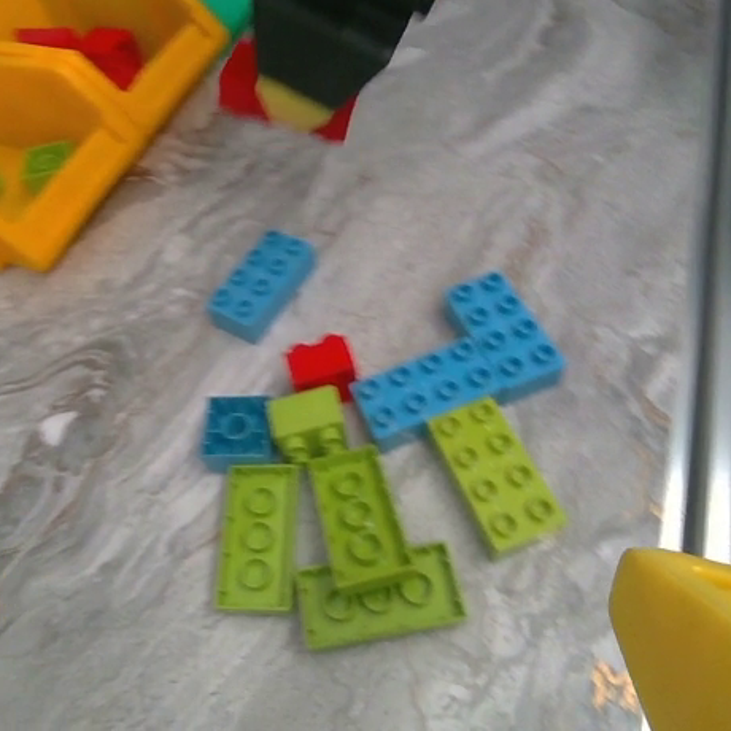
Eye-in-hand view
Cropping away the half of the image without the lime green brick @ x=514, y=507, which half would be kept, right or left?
Right.
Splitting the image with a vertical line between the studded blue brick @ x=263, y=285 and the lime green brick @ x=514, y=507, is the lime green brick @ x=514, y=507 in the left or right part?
Right.
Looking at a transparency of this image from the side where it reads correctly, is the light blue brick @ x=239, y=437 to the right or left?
Left.
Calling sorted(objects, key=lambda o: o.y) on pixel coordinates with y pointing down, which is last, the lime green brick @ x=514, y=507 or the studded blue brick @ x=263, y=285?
The lime green brick.
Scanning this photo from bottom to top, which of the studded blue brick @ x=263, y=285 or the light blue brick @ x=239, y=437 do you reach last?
The studded blue brick.
